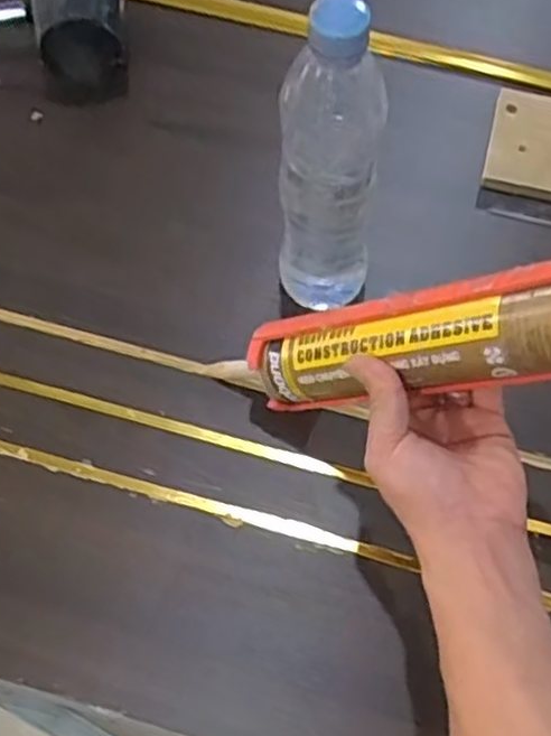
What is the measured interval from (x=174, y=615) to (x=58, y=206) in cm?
34.1

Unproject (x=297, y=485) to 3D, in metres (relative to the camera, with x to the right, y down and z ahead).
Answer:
(0.015, 0.083, 0.533)

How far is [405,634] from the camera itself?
47.6cm

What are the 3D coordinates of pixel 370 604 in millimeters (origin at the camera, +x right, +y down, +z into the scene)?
(61, 154, 485)

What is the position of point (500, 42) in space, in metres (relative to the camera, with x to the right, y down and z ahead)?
(0.204, -0.283, 0.775)

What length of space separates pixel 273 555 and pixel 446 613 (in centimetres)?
15.3

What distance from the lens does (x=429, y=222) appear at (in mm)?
651

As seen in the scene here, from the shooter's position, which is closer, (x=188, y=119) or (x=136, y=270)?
(x=136, y=270)

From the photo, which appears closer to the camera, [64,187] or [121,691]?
[121,691]

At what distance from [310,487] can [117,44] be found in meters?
0.397

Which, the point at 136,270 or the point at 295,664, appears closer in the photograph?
the point at 295,664

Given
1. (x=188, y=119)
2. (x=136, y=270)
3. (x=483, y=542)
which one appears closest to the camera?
(x=483, y=542)

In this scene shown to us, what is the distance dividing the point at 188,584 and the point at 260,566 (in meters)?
0.049

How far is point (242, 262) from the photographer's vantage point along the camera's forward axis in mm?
622

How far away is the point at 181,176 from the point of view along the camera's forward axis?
2.189ft

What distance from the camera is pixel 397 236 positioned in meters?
0.641

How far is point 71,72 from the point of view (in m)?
0.705

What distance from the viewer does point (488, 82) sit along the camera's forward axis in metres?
0.725

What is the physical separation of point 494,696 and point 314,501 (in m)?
0.216

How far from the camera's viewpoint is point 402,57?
0.742 meters

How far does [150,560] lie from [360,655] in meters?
0.152

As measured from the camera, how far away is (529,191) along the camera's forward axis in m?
0.661

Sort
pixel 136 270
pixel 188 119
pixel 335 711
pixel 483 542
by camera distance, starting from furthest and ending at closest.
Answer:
pixel 188 119 > pixel 136 270 > pixel 335 711 > pixel 483 542
